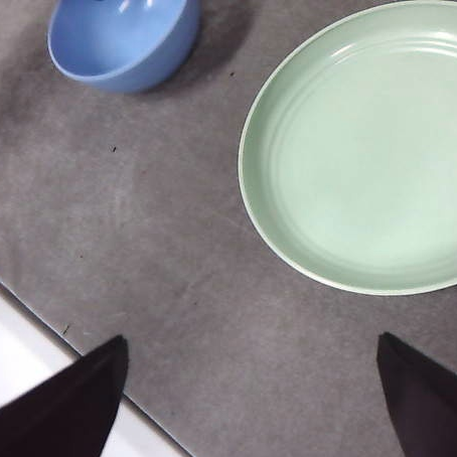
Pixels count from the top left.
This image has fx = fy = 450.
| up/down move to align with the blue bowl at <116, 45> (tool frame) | 87 mm up |
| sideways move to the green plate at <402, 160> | 98 mm to the right |
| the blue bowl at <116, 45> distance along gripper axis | 358 mm |
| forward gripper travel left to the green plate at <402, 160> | 195 mm |
